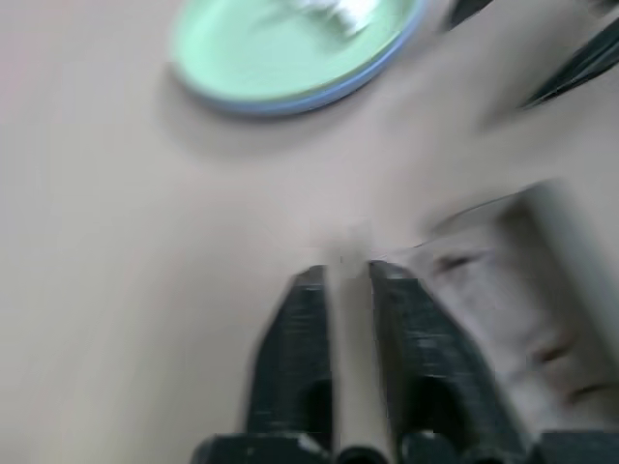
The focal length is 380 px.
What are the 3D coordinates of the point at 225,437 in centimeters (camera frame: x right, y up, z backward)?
(-1.2, -2.9, -5.5)

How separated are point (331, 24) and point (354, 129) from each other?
3.88 inches

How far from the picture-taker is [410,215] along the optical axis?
214 millimetres

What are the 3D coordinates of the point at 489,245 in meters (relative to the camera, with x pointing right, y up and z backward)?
(0.089, -0.005, -0.188)

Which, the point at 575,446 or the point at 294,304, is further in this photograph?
the point at 294,304

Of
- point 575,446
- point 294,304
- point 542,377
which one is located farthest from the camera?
point 542,377

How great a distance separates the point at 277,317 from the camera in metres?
0.08

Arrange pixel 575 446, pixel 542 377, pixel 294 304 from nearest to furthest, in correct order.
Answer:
pixel 575 446
pixel 294 304
pixel 542 377

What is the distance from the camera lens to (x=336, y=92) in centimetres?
24.7

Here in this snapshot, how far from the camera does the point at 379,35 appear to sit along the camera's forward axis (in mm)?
259

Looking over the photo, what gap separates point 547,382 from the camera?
162 millimetres

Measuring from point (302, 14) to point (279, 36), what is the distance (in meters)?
0.03

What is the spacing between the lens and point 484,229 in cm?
19.2

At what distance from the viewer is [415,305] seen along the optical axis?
0.07 metres

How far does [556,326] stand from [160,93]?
33.3 centimetres

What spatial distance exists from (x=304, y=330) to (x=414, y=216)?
15.7 cm

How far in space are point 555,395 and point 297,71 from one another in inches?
9.52

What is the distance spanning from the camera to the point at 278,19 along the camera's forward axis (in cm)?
31.2

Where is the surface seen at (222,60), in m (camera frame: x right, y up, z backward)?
(-0.069, 0.138, -0.298)

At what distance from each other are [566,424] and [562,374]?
0.02m

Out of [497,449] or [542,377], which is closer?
[497,449]

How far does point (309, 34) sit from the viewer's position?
0.29 m

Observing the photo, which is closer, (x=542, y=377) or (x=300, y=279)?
(x=300, y=279)
